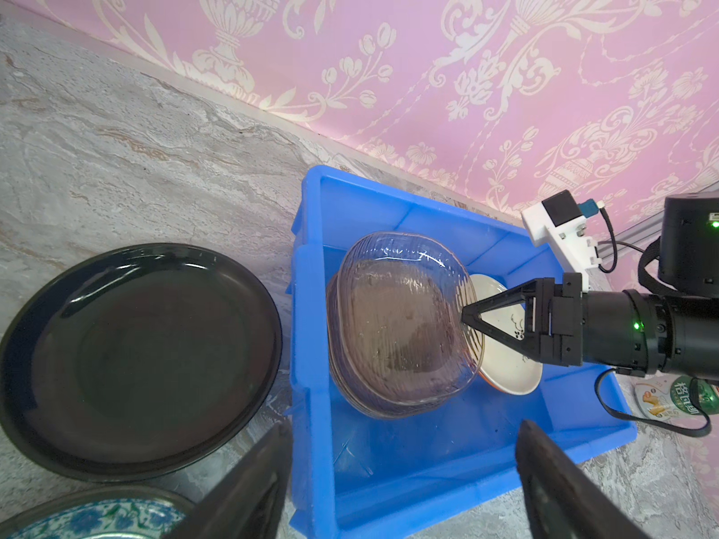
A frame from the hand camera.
In the wrist camera view, aligning the jaws with the blue plastic bin near <382, 478> takes a move of 17mm to the left and 181mm down.
To reach the black plate near <136, 362>, the hand has to go left.
The along-axis distance from the fingertips to the blue plastic bin near <382, 478> works out to 94mm.
